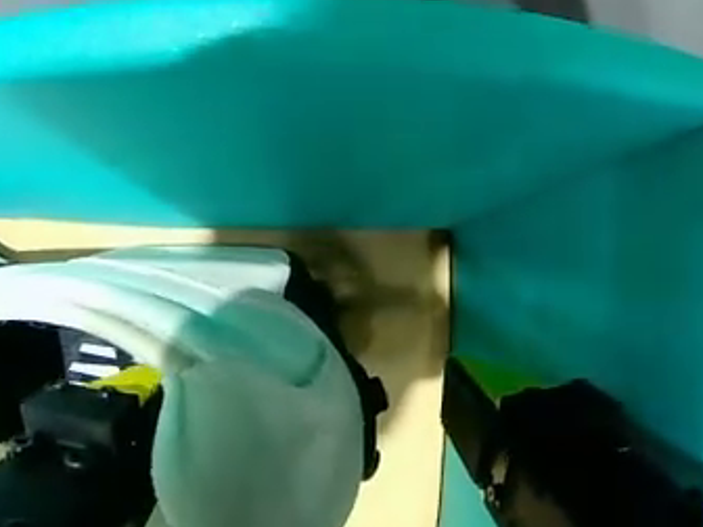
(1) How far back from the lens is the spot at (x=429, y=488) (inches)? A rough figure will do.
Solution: around 7 inches
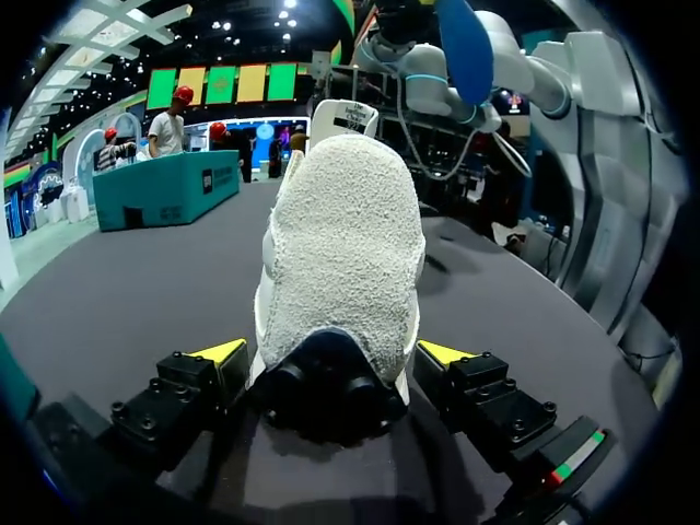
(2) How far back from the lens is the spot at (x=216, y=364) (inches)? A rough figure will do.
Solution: around 3 inches
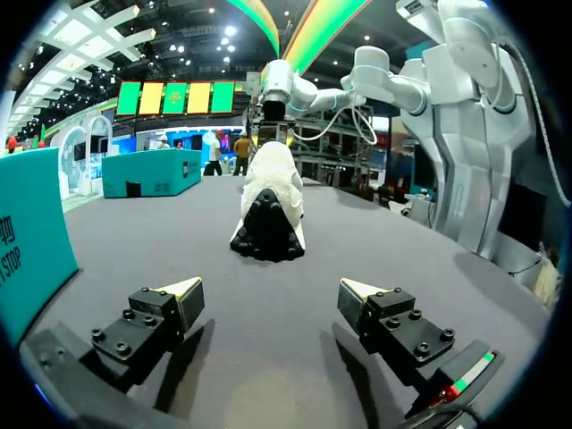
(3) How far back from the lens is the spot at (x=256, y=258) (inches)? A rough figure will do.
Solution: around 8 inches
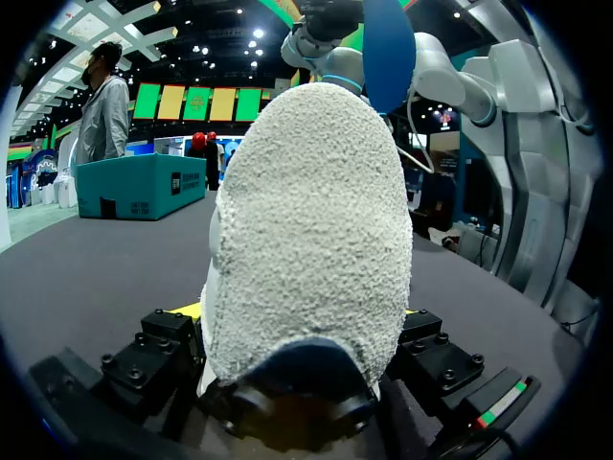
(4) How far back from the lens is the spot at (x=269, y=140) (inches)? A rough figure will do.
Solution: around 2 inches
